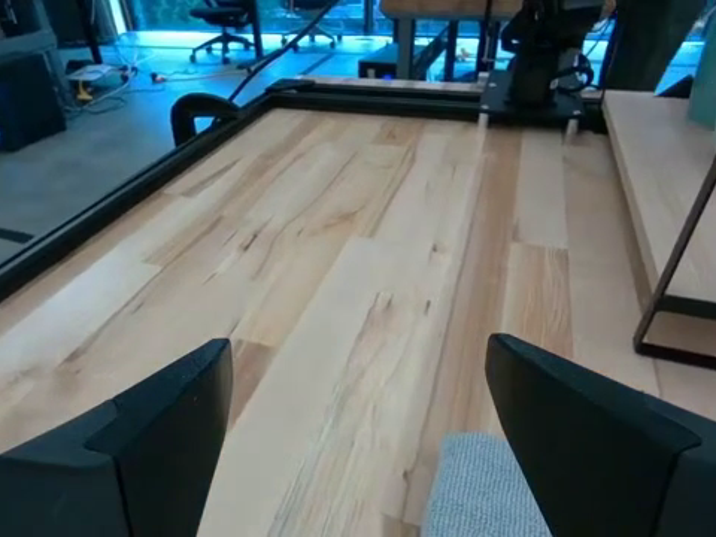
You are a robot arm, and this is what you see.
The lateral move that lines the hand up with the grey cloth near [481, 506] is 6.0 cm right.
Only counting the approach direction, the grey cloth near [481, 506] is forward of the fingertip plane by 5.9 cm.
